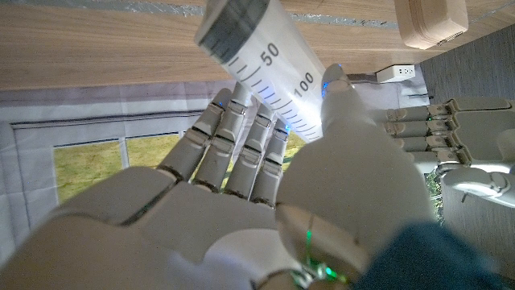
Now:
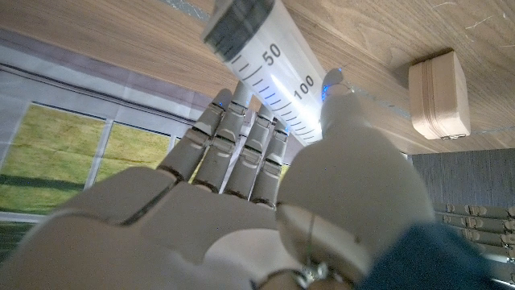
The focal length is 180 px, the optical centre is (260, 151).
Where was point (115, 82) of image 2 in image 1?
[111, 102]
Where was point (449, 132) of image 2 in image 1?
[444, 36]
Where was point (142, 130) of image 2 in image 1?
[152, 136]
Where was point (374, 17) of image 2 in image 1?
out of view
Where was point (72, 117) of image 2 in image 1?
[91, 147]
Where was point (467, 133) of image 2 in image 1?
[464, 29]
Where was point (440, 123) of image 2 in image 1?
[432, 31]
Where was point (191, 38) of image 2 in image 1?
[161, 34]
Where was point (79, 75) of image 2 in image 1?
[78, 107]
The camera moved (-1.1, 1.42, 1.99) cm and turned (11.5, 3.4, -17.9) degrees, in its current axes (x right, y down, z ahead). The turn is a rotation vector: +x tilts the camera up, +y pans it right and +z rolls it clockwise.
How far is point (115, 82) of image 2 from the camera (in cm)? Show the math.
In image 1: (111, 102)
Lens distortion: small, but non-square pixels can throw off triangulation
Depth ≈ 41.7 cm
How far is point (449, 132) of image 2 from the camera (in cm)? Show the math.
In image 1: (444, 36)
Lens distortion: small, but non-square pixels can throw off triangulation
Depth ≈ 26.8 cm
